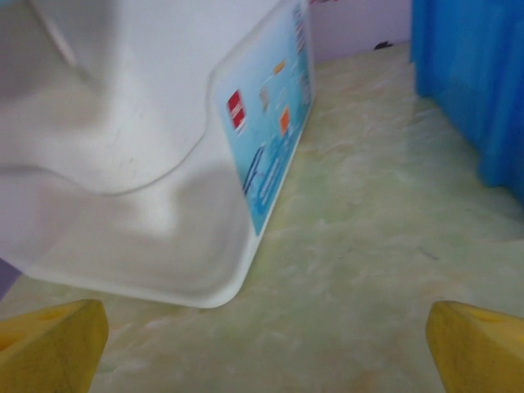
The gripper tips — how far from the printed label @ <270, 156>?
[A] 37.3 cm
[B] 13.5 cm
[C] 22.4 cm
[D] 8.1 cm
B
